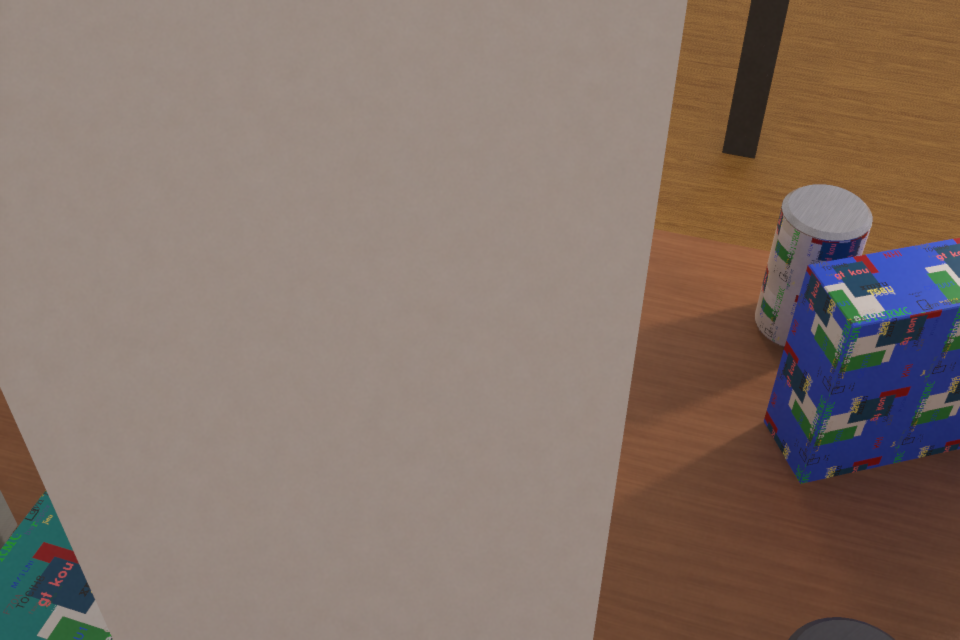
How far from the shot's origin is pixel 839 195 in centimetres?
82.3

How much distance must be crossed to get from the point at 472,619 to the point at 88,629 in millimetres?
297

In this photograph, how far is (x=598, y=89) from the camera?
265 millimetres

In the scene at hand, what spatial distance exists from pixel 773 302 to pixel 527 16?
64.6cm

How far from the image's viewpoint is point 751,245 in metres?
2.389

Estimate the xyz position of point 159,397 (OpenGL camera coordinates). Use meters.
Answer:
(-0.101, -0.024, -0.345)

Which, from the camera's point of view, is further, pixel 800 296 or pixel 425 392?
pixel 800 296

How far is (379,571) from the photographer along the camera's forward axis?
1.352ft

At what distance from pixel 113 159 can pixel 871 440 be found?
621mm

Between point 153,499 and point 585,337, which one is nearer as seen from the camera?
point 585,337

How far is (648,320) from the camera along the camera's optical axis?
900mm

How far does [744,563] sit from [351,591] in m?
0.389

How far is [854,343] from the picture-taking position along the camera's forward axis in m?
0.682

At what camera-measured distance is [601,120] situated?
0.271m

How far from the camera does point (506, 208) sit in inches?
11.45

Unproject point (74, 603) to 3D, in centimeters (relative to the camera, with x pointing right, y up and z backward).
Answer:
(-23.7, -16.5, -63.7)

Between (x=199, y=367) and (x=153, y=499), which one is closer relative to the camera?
(x=199, y=367)
